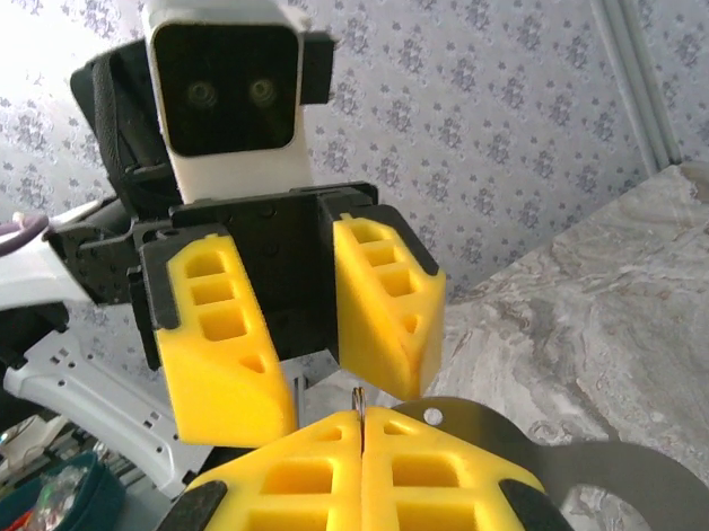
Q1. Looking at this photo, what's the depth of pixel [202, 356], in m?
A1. Around 0.100 metres

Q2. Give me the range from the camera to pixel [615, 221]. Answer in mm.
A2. Around 655 millimetres

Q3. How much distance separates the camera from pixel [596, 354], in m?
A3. Around 0.477 metres

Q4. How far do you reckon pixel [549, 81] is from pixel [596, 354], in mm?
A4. Around 447 millimetres

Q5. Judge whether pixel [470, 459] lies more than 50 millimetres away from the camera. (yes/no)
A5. Yes

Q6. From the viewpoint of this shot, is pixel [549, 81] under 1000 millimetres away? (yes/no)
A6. Yes

